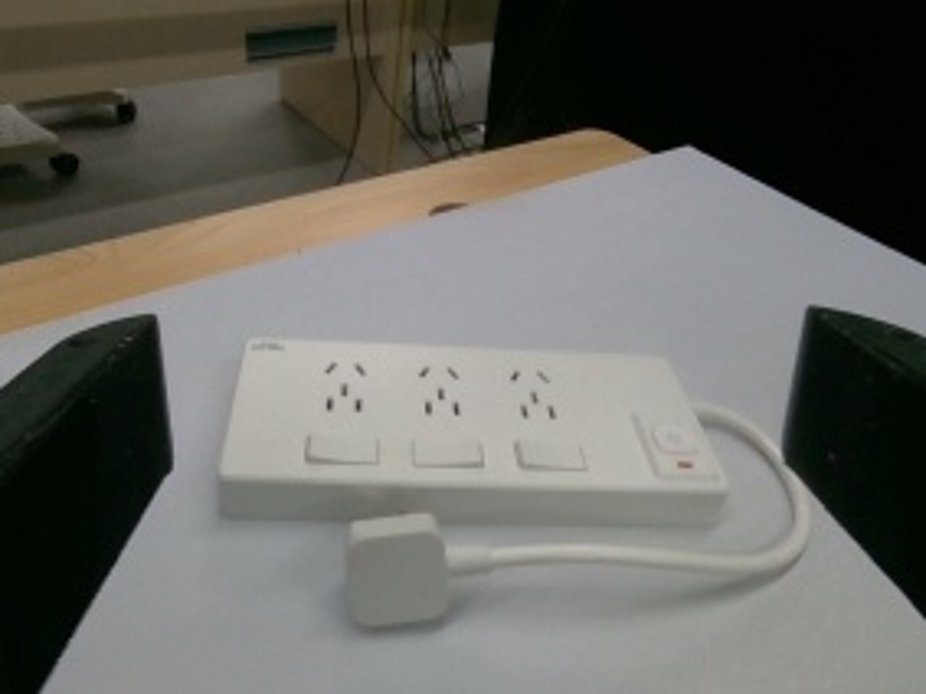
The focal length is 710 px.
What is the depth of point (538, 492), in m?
0.288
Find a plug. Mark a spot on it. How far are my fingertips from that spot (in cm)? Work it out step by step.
Where the fingertips would meet: at (463, 348), depth ≈ 11.4 cm
Plug: at (394, 554), depth ≈ 24.7 cm
Forward = object depth - fingertip depth = 24.7 - 11.4 = 13.3 cm
Right of the fingertips ≈ -1.3 cm
Down from the fingertips ≈ 8.1 cm
Total distance = √(forward² + right² + down²) = √(13.3² + (-1.3)² + 8.1²) = 15.6 cm
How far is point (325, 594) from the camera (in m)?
0.268
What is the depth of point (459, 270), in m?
0.446
